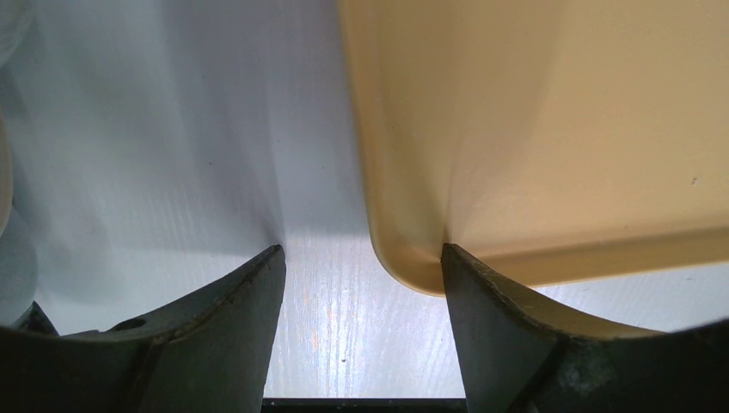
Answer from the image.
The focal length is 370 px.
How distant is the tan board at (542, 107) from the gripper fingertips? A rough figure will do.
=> 8 centimetres
